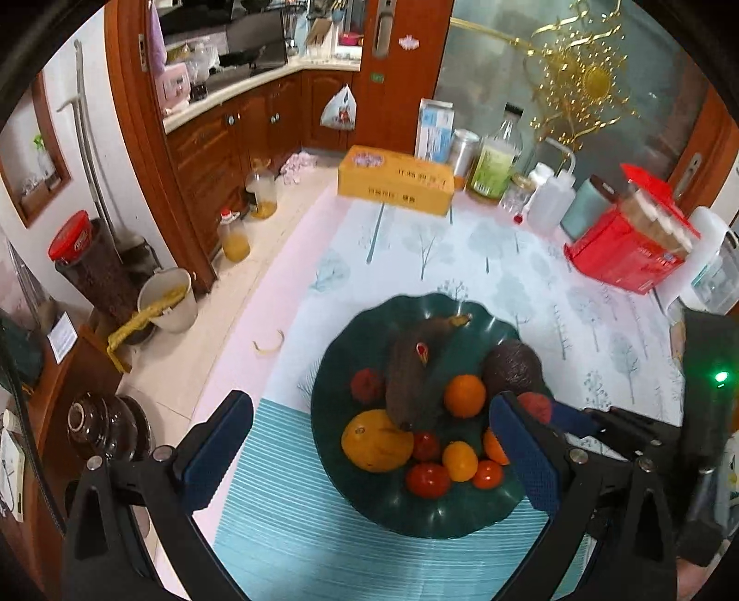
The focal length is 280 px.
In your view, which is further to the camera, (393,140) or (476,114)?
(393,140)

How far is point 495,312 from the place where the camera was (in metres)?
0.33

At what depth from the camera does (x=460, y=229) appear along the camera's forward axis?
412 millimetres

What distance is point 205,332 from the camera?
106.1cm

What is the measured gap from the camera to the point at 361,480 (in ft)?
0.65

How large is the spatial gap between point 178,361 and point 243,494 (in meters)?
1.03

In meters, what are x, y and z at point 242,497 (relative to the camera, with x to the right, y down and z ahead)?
(-0.109, 0.160, 0.192)

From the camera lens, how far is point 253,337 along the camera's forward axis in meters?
0.28

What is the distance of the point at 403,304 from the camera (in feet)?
0.95

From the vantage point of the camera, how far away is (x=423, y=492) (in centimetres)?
19.3

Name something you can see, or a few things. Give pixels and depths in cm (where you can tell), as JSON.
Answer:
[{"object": "red carton", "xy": [628, 249]}, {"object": "dark red fruit", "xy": [366, 385], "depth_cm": 23.5}, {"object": "yellow box", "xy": [394, 181], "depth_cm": 39.2}, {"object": "blackened banana", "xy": [414, 365], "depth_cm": 22.0}, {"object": "dark green scalloped plate", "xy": [342, 480], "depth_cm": 19.3}, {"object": "yellow fruit", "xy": [376, 442], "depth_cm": 18.7}]

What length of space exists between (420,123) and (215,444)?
53.4 cm

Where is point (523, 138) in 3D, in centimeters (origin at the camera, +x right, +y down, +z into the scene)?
(32.1, -36.3, 44.1)

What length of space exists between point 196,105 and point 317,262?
98.9cm

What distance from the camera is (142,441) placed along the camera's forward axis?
692 mm

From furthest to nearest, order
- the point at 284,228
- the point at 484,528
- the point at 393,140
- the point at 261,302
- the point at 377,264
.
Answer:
the point at 284,228
the point at 393,140
the point at 377,264
the point at 261,302
the point at 484,528

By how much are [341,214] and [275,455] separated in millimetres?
328

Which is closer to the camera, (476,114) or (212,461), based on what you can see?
(212,461)
